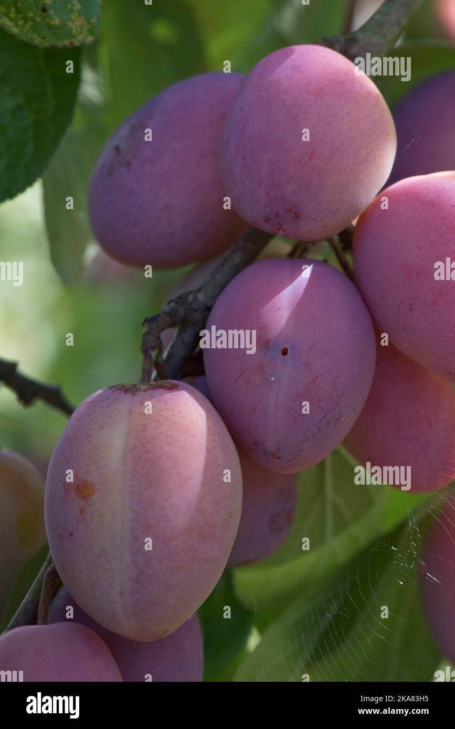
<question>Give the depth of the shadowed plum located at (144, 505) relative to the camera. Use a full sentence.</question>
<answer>The distance from the camera to the shadowed plum located at (144, 505) comes out to 225 millimetres.</answer>
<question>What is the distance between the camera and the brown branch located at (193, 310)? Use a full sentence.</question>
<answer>From where the picture was taken, the brown branch located at (193, 310) is about 259 millimetres away.</answer>
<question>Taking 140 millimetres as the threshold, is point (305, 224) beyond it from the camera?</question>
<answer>Yes</answer>
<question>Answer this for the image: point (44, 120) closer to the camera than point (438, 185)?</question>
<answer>No</answer>
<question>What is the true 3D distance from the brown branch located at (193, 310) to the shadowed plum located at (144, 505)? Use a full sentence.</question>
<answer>Going straight from the brown branch located at (193, 310) to the shadowed plum located at (144, 505) covers 52 millimetres.</answer>
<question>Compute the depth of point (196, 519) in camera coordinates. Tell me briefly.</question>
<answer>Point (196, 519) lies at roughly 227 millimetres from the camera.</answer>
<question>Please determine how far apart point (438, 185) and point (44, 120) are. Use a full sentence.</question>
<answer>The real-world distance between point (438, 185) and point (44, 120) is approximately 115 millimetres.</answer>
